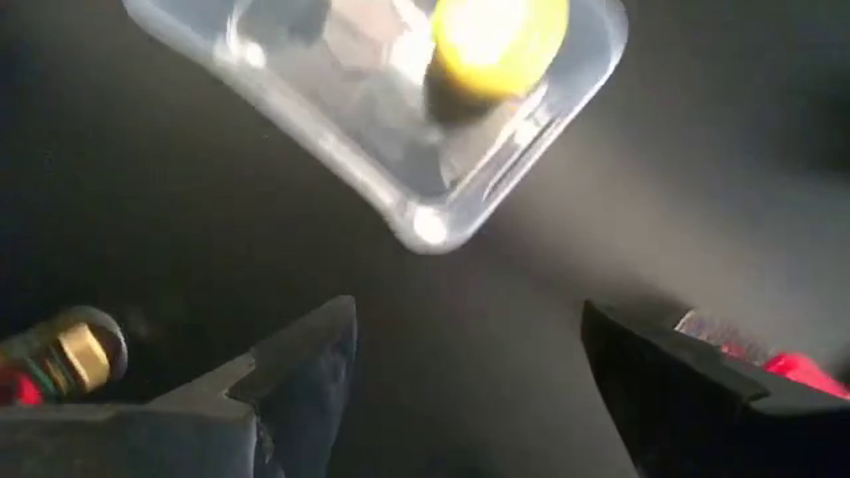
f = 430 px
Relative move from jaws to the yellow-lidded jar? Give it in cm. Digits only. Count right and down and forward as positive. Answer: (+1, -7, +8)
